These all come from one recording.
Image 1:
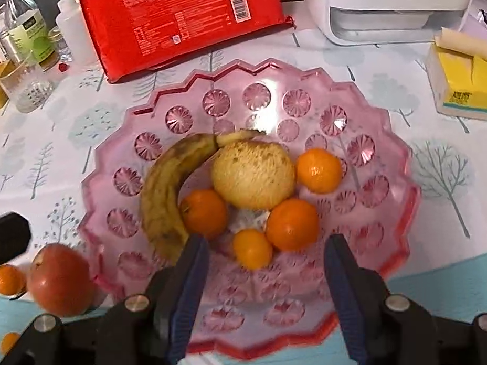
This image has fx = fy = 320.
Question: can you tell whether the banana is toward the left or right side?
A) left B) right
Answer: A

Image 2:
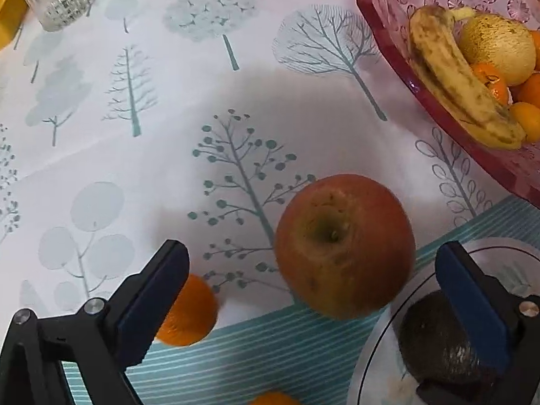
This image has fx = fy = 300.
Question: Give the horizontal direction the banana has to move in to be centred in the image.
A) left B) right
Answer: A

